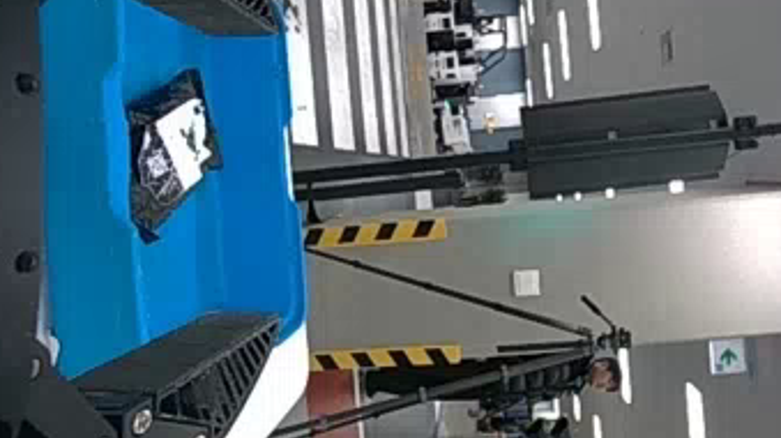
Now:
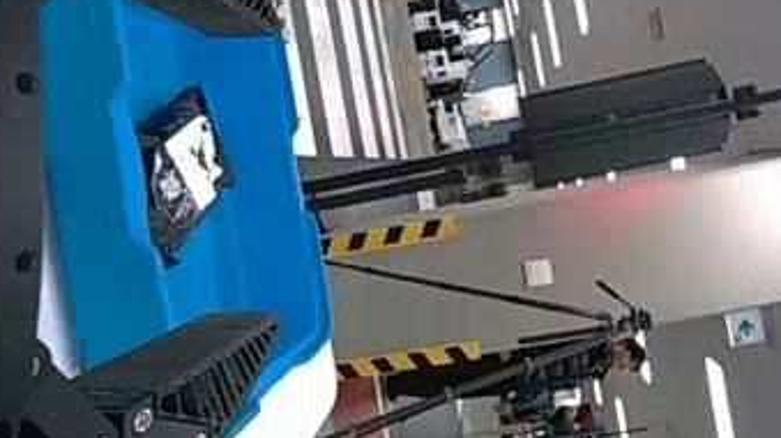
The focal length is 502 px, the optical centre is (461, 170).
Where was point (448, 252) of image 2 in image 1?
[438, 253]
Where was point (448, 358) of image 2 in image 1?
[428, 359]
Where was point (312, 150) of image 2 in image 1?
[313, 141]
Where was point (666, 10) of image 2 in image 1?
[678, 33]
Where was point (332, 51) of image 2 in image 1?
[343, 43]
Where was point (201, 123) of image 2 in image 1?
[194, 105]
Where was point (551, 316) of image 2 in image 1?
[533, 327]
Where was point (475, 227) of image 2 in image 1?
[467, 231]
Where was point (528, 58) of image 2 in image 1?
[538, 68]
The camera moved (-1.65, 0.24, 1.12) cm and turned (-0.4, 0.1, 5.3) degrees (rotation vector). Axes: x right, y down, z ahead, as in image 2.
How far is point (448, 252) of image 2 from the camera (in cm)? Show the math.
Same point in image 1: (438, 253)
Lens distortion: small
Corrected for the turn = (438, 253) rotated by (0.4, -0.1, -5.3) degrees = (445, 251)
Parallax in x = 445 - 448 = -3 px, too small to triangulate
Estimated depth ≈ 252.6 cm
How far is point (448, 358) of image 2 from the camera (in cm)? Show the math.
Same point in image 1: (428, 359)
Lens distortion: small
Corrected for the turn = (428, 359) rotated by (0.4, -0.1, -5.3) degrees = (445, 357)
Parallax in x = 445 - 448 = -3 px, too small to triangulate
Estimated depth ≈ 251.8 cm
